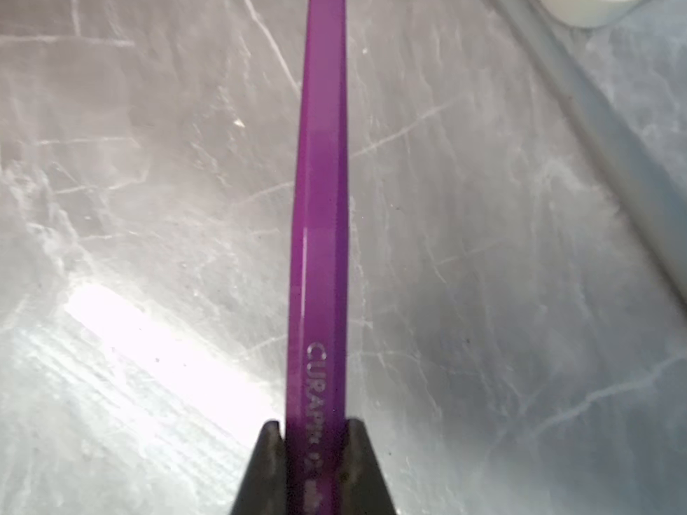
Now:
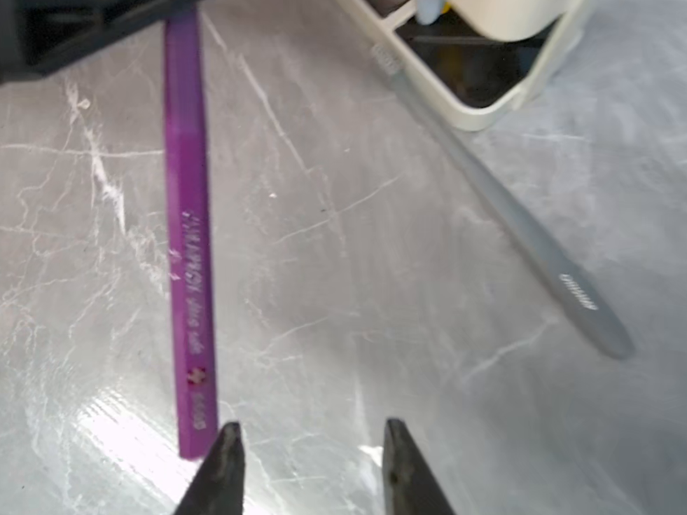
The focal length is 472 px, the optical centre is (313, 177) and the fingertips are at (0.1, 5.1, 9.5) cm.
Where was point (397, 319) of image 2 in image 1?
[434, 335]
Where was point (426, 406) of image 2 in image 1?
[468, 467]
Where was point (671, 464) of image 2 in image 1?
out of view
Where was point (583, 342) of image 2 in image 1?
out of view
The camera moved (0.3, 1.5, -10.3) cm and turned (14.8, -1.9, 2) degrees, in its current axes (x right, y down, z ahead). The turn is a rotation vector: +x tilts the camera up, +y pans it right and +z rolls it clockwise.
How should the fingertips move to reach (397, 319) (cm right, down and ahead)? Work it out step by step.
Match in image 1: (434, 335)
Lens distortion: small
Corrected for the turn = (434, 335) rotated by (-14.8, 1.9, -2) degrees = (477, 484)
Parallax in y = 484 - 319 = 165 px
Pixels from centre = 484 - 177 = 307 px
Depth = (focal length × move down - pixels from centre × move ahead) / parallax = (472 × 1.5 - 307 × (-10.3)) / 165 = (708 - (-3162.1)) / 165 = 3870.1 / 165 = 23.5 cm
Right of the camera ≈ 4.2 cm
Down from the camera ≈ 6.6 cm
Offset = (right, down, depth) - fingertips = (4.2, 6.6, 23.5) - (0.1, 5.1, 9.5) = (4.1, 1.5, 14.0) cm
Would the fingertips close on that exact spot? no
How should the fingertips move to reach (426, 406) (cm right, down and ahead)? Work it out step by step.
Match in image 1: (468, 467)
Lens distortion: small
Corrected for the turn = (468, 467) rotated by (-14.8, 1.9, -2) degrees = (540, 670)
Parallax in y = 670 - 406 = 264 px
Pixels from centre = 670 - 177 = 493 px
Depth = (focal length × move down - pixels from centre × move ahead) / parallax = (472 × 1.5 - 493 × (-10.3)) / 264 = (708 - (-5077.9)) / 264 = 5785.9 / 264 = 21.9 cm
Right of the camera ≈ 5.3 cm
Down from the camera ≈ 9.9 cm
Offset = (right, down, depth) - fingertips = (5.3, 9.9, 21.9) - (0.1, 5.1, 9.5) = (5.2, 4.8, 12.4) cm
Would the fingertips close on that exact spot? no
